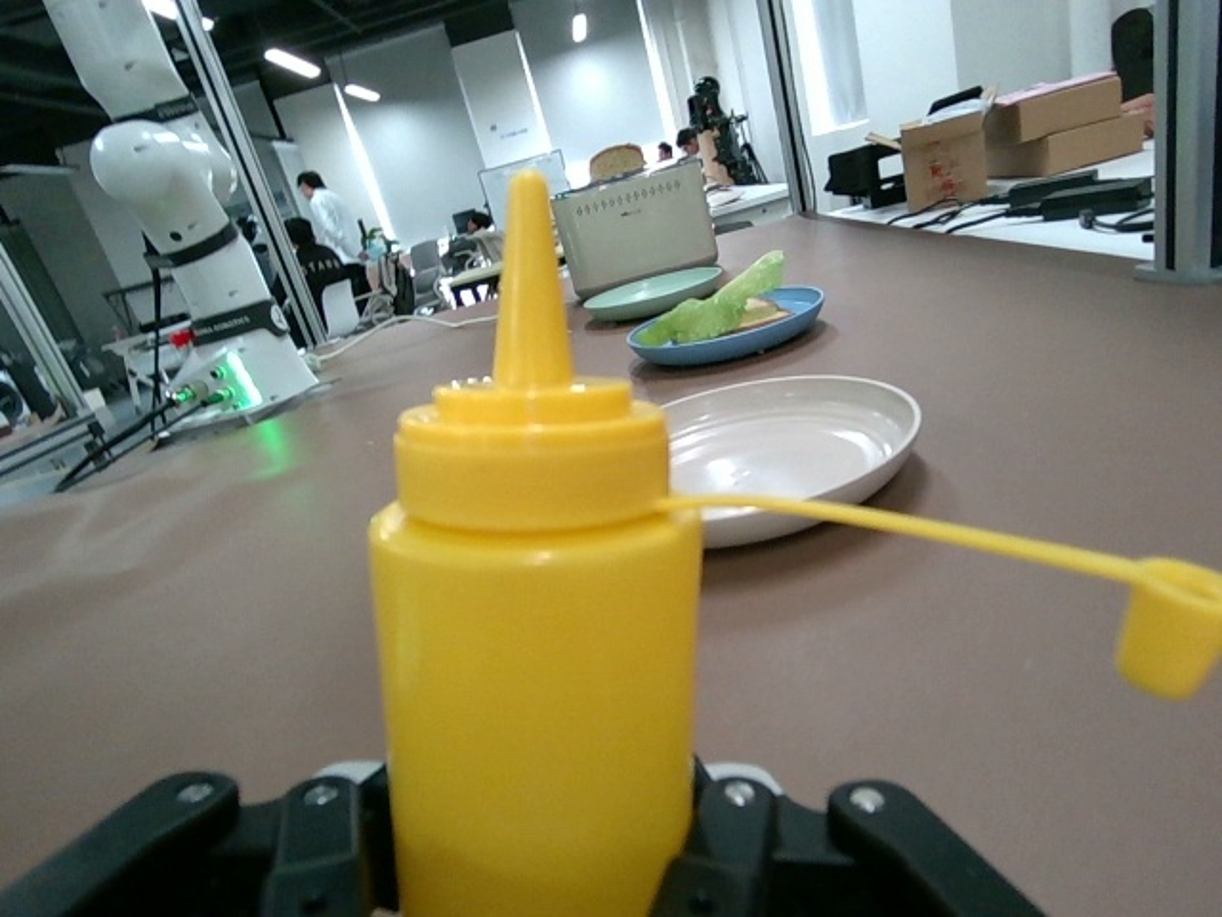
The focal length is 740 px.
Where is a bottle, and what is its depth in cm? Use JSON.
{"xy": [537, 631], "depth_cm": 8.9}
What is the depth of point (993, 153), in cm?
141.2
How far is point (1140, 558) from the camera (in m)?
0.274
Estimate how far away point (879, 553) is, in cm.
32.2
